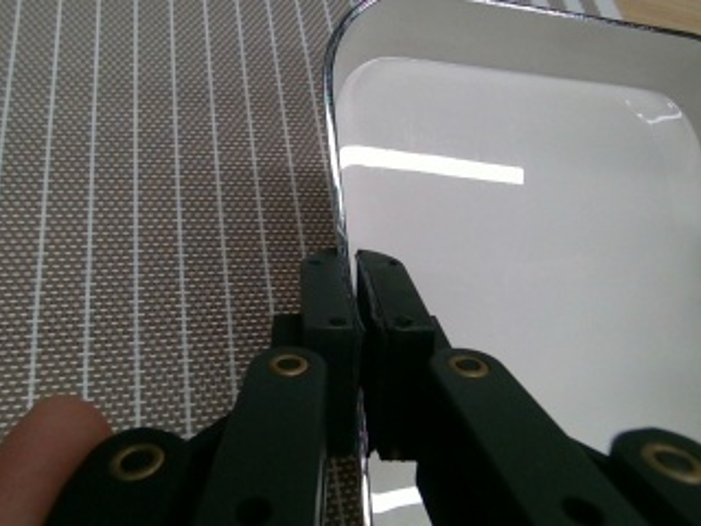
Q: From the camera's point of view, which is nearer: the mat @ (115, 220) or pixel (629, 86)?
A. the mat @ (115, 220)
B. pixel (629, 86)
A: A.
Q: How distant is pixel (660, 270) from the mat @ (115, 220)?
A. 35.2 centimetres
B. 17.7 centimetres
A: B.
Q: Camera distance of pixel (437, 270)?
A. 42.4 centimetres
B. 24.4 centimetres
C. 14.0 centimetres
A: C.
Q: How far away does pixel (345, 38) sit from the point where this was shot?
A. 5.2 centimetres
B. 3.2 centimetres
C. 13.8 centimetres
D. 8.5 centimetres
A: C.
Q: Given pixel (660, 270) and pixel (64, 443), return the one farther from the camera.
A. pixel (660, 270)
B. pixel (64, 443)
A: A.
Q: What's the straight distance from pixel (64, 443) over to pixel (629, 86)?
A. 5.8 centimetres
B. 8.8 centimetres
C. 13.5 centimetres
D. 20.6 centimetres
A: D.
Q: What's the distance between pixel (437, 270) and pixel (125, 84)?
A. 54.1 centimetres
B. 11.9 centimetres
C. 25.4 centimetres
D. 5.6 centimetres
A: B.
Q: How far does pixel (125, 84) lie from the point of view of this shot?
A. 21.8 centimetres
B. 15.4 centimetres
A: B.
